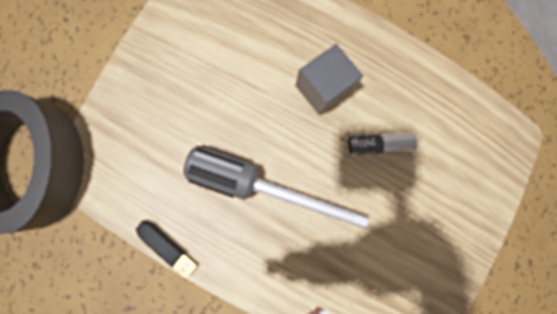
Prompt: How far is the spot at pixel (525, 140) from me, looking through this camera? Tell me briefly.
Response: Somewhere near 26.2 centimetres.

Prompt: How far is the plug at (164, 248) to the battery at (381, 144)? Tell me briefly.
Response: Best guess: 16.9 centimetres.

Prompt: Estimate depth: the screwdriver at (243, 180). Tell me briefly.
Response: The screwdriver at (243, 180) sits about 22.8 centimetres away.

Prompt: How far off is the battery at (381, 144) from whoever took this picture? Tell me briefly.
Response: The battery at (381, 144) sits about 24.4 centimetres away.

